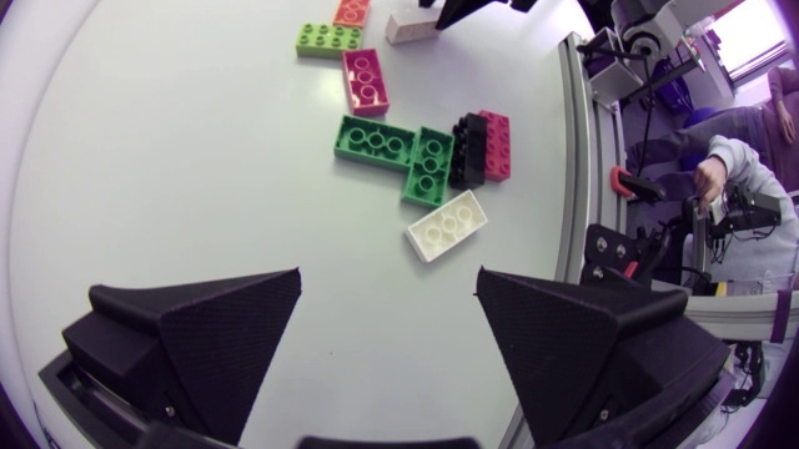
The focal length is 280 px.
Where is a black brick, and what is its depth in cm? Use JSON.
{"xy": [468, 150], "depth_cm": 22.6}
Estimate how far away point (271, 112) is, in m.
0.238
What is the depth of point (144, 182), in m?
0.208
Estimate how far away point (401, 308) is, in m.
0.228
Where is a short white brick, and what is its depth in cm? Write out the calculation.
Pixel: (446, 225)
Endpoints: (436, 209), (457, 243)
Apparent size = sqrt((457 - 436)^2 + (243 - 209)^2) = 40 px
True size ≈ 3.3 cm
Depth = focal length * true size / apparent size = 280 * 3.3 / 40 = 23.1 cm
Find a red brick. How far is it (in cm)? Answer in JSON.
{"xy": [496, 144], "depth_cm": 24.5}
